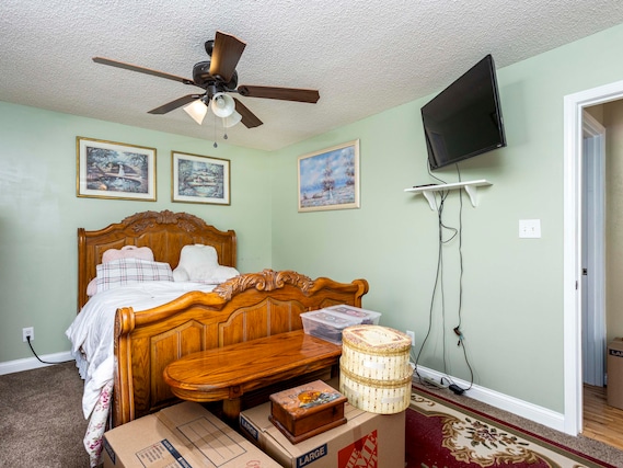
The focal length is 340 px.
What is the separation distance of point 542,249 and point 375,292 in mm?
1446

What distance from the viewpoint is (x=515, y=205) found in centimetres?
239

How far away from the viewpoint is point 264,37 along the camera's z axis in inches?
78.5

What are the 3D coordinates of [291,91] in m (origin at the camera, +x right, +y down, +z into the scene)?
(-0.12, -0.85, 2.02)

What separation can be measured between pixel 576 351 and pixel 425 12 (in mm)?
2163

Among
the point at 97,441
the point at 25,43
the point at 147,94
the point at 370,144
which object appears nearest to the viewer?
the point at 97,441

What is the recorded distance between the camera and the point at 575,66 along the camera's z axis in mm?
2141

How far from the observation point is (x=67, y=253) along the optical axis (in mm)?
3179

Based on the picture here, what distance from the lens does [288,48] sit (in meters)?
2.12

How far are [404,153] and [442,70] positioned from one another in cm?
76

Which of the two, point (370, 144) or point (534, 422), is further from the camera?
point (370, 144)

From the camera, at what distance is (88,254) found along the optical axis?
3.18 m

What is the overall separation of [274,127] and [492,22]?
2.21 metres

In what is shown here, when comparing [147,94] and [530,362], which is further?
[147,94]

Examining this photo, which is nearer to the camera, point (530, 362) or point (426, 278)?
point (530, 362)

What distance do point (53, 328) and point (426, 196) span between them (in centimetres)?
362

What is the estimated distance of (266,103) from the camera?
9.80 ft

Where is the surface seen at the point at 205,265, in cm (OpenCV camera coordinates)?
(-114, 34, 357)

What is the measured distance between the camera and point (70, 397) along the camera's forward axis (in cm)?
245

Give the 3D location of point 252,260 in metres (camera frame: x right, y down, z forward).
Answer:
(-0.80, 0.35, 4.48)

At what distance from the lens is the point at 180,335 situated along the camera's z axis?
1.66m

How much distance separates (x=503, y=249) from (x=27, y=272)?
400 centimetres

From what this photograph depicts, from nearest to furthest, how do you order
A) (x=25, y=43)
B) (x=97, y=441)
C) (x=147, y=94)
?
(x=97, y=441) → (x=25, y=43) → (x=147, y=94)
